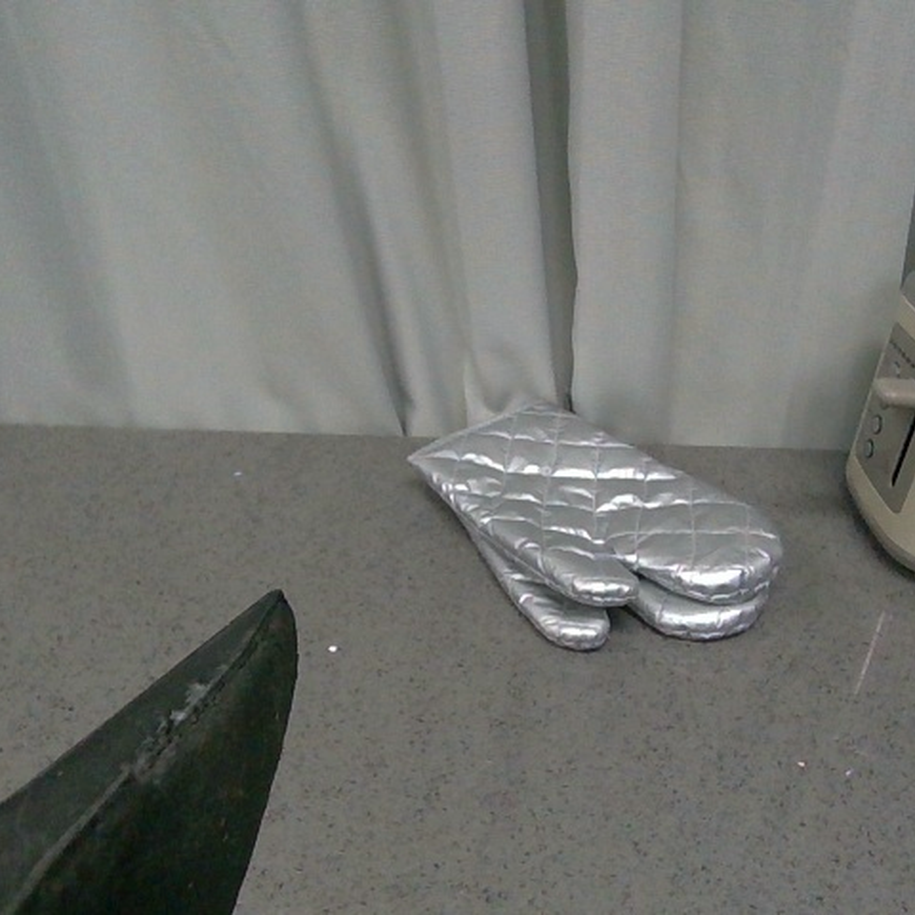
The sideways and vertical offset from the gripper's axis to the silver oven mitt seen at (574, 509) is 2.0 cm right and 23.2 cm down.
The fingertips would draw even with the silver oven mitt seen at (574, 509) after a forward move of 38.0 cm.
